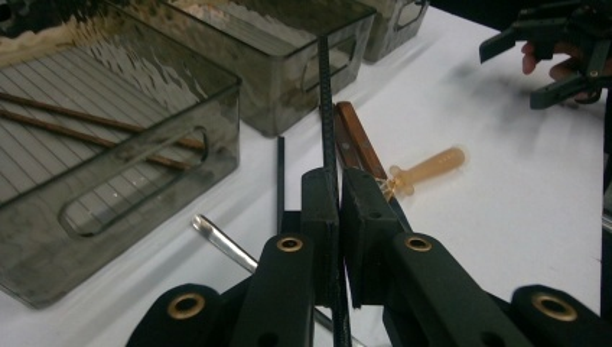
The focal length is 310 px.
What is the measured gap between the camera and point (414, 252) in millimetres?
68

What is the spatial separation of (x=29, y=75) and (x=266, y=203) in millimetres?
256

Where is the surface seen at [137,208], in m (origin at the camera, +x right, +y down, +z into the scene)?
(-0.096, 0.020, 0.179)

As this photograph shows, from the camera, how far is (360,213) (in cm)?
8.0

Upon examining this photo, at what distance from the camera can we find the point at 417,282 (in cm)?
5.9

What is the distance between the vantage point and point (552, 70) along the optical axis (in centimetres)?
31.8

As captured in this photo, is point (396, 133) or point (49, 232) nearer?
point (49, 232)

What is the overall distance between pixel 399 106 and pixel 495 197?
0.132 metres

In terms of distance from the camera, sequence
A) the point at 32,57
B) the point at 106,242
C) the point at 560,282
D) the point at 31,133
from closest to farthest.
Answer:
1. the point at 106,242
2. the point at 560,282
3. the point at 31,133
4. the point at 32,57

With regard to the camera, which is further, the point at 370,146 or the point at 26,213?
the point at 370,146

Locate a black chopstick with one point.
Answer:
(326,109)

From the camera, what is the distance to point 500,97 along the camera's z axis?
37.9 centimetres

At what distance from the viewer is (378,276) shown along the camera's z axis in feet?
0.263

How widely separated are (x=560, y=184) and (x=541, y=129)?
0.278ft

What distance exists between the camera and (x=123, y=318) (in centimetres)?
16.7

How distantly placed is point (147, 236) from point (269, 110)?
12.7 cm

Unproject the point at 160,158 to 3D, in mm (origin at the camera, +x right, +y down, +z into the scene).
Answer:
(-109, -12, 235)

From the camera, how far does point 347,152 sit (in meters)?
0.263
